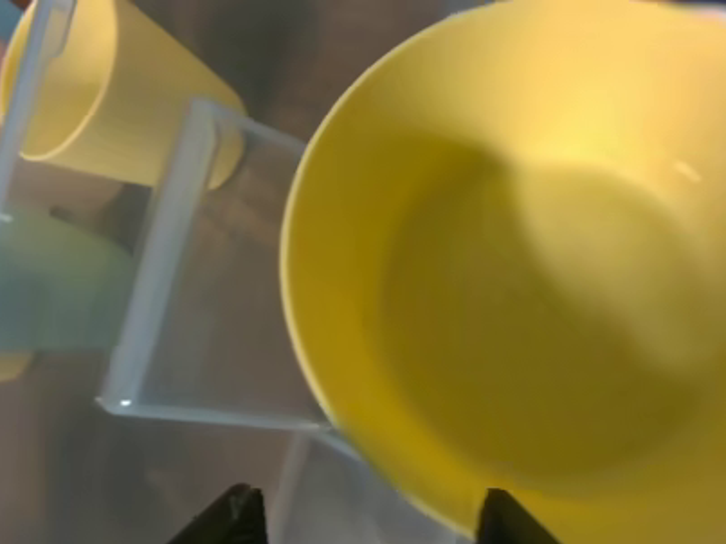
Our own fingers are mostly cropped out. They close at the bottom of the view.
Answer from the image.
The axial distance from the jaws to the yellow cup at pixel (123, 80) is 170 mm.
The arm's lateral step to align the jaws with the yellow bowl at pixel (608, 287) is 62 mm to the right.
The planar move that aligns the end effector with the yellow cup at pixel (123, 80) is 94 mm to the left and 63 mm up.
Along the gripper's pointing direction, the yellow bowl at pixel (608, 287) lies ahead of the fingertips by 67 mm.
According to the wrist camera, the yellow bowl at pixel (608, 287) sits relative to the claw's center line at 18 mm up.
The Euclidean distance from the gripper fingertips to the green cup at pixel (58, 280) is 238 mm.
